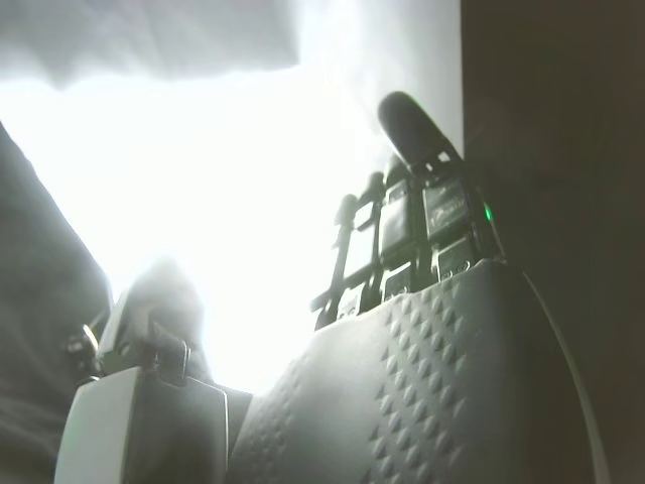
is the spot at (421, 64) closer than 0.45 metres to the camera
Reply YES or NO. YES.
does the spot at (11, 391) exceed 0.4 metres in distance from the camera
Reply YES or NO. YES.
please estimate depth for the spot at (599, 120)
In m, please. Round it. The camera is 0.22 metres from the spot at (599, 120).
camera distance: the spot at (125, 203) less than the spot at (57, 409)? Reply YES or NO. YES.
